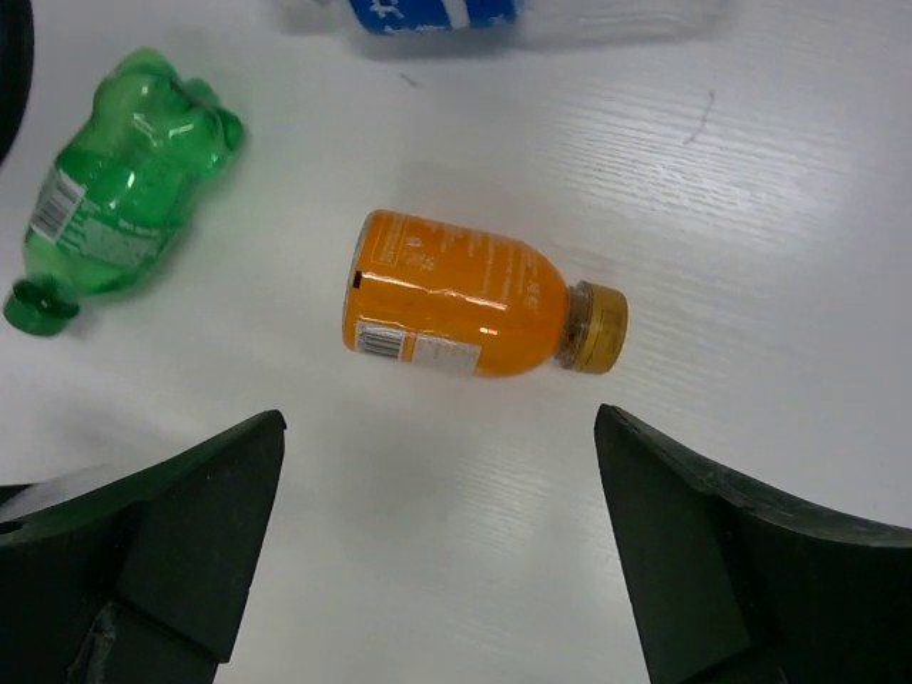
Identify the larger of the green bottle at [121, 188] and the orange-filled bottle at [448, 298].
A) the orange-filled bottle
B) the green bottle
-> B)
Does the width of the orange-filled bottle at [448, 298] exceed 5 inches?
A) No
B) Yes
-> A)
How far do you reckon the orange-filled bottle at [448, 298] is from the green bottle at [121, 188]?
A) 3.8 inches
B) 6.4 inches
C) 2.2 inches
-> B)
